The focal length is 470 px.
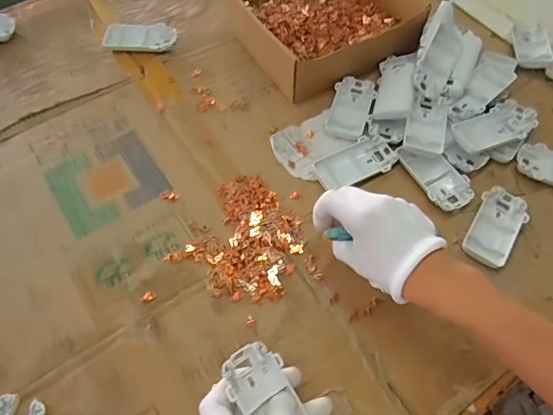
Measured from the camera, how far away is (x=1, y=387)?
15.92 inches

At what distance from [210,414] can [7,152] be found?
383mm

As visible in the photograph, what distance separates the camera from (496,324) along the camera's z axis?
0.355m

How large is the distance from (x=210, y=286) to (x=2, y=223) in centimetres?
23.0

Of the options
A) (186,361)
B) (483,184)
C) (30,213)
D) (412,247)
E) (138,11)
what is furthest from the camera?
(138,11)

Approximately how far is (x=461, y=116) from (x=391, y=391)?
1.084 feet

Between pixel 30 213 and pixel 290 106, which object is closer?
pixel 30 213

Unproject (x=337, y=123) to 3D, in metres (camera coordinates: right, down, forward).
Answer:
(0.074, -0.101, 0.563)

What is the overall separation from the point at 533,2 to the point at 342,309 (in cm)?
56.1

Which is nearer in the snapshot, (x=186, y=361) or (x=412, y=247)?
(x=412, y=247)

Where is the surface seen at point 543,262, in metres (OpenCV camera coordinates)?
(0.281, 0.058, 0.489)

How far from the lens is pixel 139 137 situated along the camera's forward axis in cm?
54.7

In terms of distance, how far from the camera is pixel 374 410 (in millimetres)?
411

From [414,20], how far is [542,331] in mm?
410

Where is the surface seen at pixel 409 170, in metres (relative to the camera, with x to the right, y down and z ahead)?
(0.150, -0.041, 0.526)

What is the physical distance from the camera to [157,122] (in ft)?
1.836

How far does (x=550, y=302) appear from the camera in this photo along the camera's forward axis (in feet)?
1.526

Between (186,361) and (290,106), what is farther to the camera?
(290,106)

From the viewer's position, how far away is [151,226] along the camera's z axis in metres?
0.491

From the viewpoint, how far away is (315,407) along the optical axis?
0.381 metres

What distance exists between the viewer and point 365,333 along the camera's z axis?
1.453 ft

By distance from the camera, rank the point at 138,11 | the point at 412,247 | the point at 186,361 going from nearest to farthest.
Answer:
1. the point at 412,247
2. the point at 186,361
3. the point at 138,11

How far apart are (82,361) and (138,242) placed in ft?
0.405
